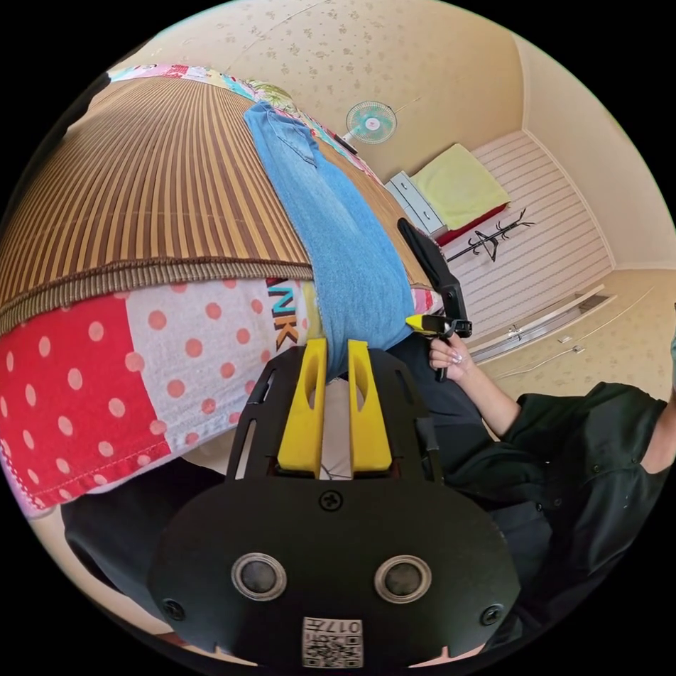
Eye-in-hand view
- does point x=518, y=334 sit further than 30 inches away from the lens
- Yes.
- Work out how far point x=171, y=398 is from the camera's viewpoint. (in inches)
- 3.4 inches.
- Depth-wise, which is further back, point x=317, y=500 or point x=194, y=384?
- Point x=194, y=384.
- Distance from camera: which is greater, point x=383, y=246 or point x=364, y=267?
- Point x=383, y=246.
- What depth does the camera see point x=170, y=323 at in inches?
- 3.6 inches.
